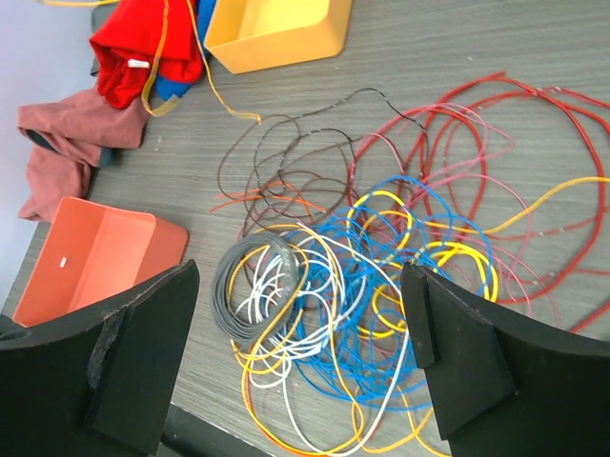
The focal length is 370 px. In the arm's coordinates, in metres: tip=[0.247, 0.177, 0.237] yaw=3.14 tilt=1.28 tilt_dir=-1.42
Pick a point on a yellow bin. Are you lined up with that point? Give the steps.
Yellow bin: at (316, 29)
Where the gripper would land if it went straight down: (415, 327)
Gap right in the picture: about -0.064 m
Gap up in the picture: about 0.328 m
Picture right, in the arm's axes = (cos(yaw), sin(yaw)) = (cos(3.14), sin(3.14)) = (-1.000, 0.002)
Picture up, in the arm's axes = (-sin(yaw), cos(yaw)) = (-0.002, -1.000)
Move = gap right * picture right + gap up * picture up = -0.064 * (-1.000, 0.002) + 0.328 * (-0.002, -1.000) = (0.063, -0.328) m
Target = tip + move = (0.247, 0.177) + (0.063, -0.328) = (0.310, -0.151) m
Distance to move = sqrt(0.063^2 + (-0.328)^2) = 0.334 m
Lined up (within 0.02 m)? 0.334 >= 0.02, so no
